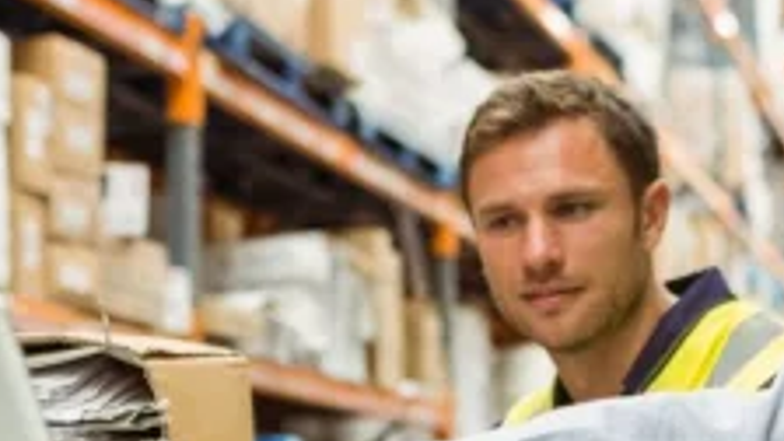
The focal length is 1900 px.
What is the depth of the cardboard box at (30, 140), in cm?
363.1
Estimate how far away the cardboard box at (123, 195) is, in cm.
403.9
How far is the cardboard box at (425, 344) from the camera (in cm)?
603.5
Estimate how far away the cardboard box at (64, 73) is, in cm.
382.0
